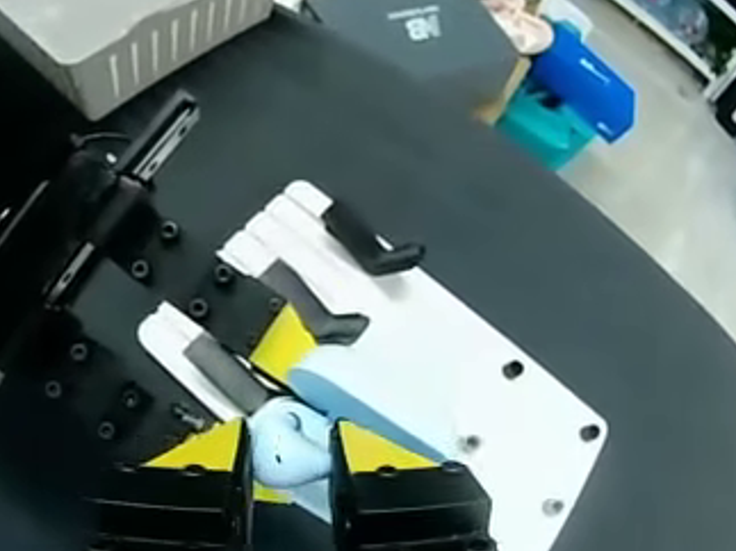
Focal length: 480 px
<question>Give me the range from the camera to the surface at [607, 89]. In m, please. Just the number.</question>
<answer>1.137</answer>
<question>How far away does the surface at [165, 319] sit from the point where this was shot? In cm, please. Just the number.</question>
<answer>27.0</answer>
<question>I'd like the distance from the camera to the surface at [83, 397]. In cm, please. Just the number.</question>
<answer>11.6</answer>
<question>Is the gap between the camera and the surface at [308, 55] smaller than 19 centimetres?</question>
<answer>no</answer>
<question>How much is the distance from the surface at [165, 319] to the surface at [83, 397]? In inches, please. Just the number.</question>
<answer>6.3</answer>
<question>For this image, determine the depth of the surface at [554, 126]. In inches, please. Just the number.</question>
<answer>46.2</answer>
